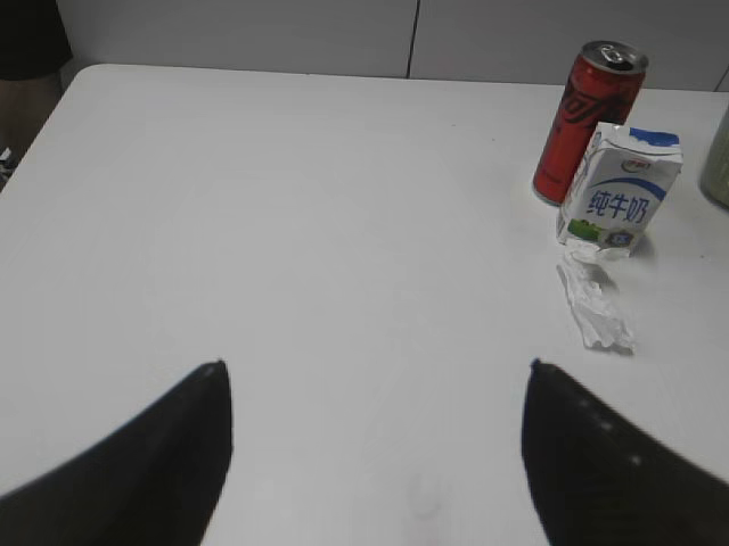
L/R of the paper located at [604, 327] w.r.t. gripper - Right
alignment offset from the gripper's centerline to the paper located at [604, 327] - Right: 0.176 metres; down: 0.130 metres
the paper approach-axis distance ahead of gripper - 0.276 metres
